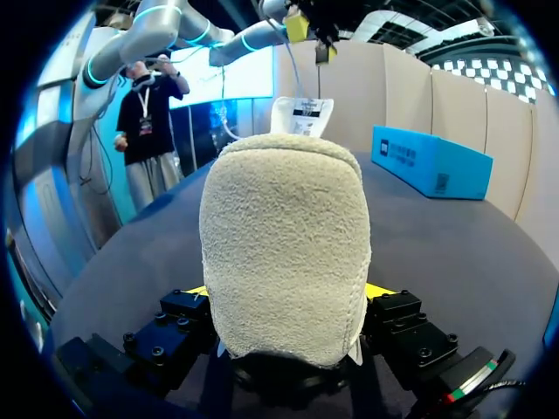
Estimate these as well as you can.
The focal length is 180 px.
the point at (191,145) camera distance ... 5ft.
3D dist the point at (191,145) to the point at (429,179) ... 6ft.
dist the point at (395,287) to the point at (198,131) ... 7ft.
